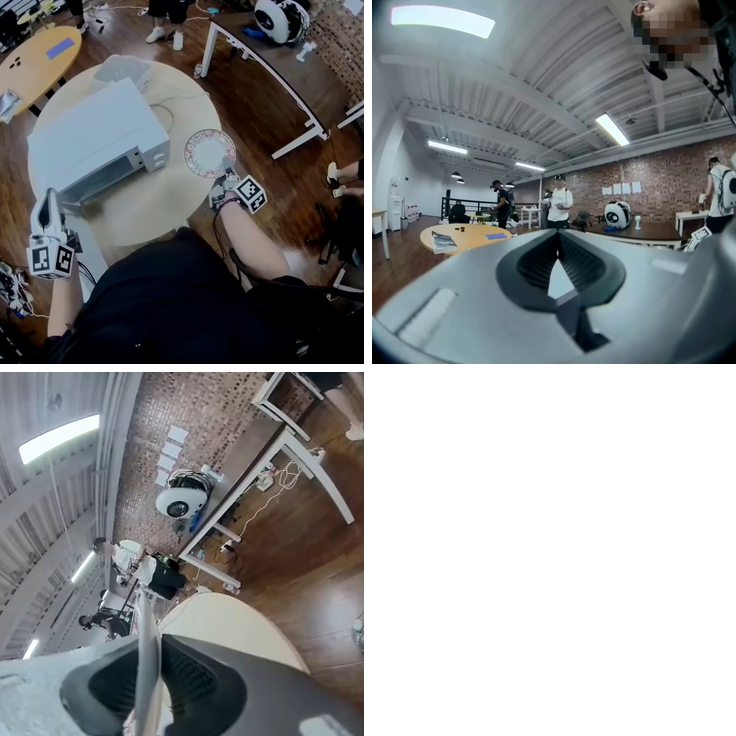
What depth would a depth sensor at the camera report for point [21, 531], in feet? Leave out the unit. 4.6
Which of point [35, 633] and the round table located at [230, 621] is the camera farther from? point [35, 633]
Could you estimate how far point [116, 508] is from the camera, in feet? Leave out the unit. 11.0
Point [133, 523] is how far from the camera, in feet? Leave out the unit. 11.9
Which would the camera see as farther away: point [74, 494] or point [272, 512]? point [74, 494]
